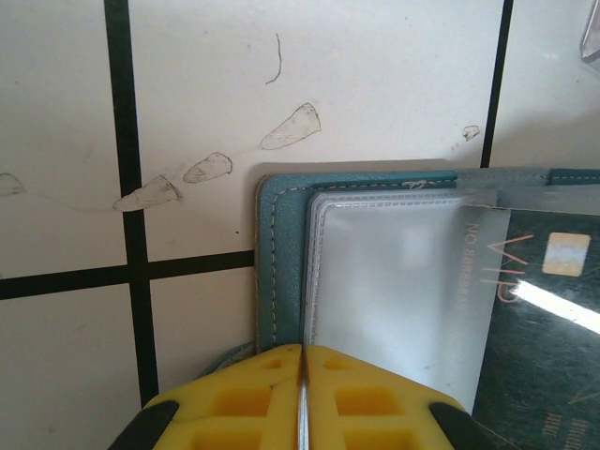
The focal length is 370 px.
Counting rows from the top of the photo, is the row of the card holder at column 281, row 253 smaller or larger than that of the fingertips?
Smaller.
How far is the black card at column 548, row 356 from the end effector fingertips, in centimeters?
7.1 cm.
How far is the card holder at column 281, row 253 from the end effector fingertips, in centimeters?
3.0 cm.
